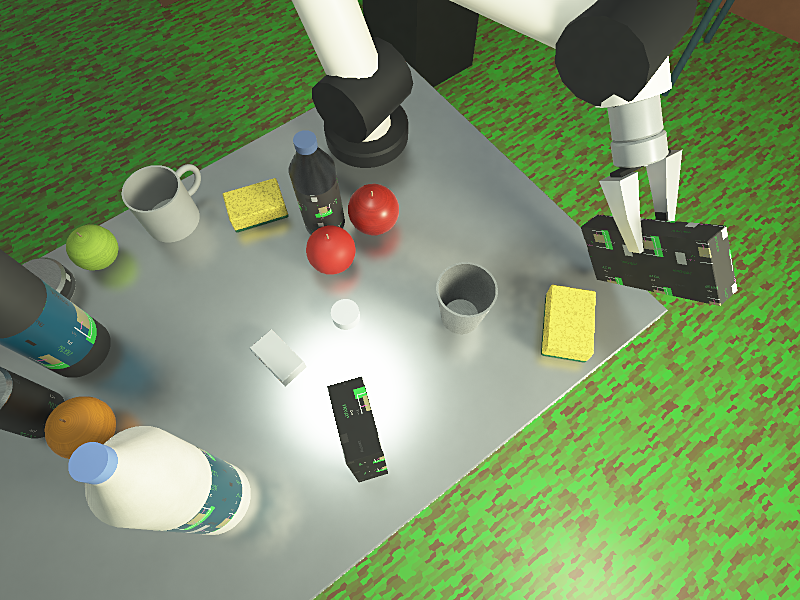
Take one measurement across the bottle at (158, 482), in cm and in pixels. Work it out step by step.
True size ≈ 9.1 cm
Endpoints: (155, 530), (163, 430)
Size in the image = √((163 - 155)² + (530 - 430)²) = 100 px
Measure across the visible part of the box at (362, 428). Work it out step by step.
True size ≈ 3.9 cm
Endpoints: (339, 435), (375, 425)
Size in the image = √((375 - 339)² + (435 - 425)²) = 37 px
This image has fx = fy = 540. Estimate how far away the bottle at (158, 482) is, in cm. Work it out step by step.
Depth = focal length · true size / size in the image = 540 · 9.1 / 100 = 49.1 cm
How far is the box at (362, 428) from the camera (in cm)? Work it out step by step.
Depth = focal length · true size / size in the image = 540 · 3.9 / 37 = 56.9 cm
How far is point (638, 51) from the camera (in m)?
0.56
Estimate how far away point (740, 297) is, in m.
1.78
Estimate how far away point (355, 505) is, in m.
0.69
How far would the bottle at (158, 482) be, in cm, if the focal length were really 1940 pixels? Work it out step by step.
Depth = focal length · true size / size in the image = 1940 · 9.1 / 100 = 176.5 cm
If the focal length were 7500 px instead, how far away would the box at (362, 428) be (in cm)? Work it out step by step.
Depth = focal length · true size / size in the image = 7500 · 3.9 / 37 = 790.5 cm
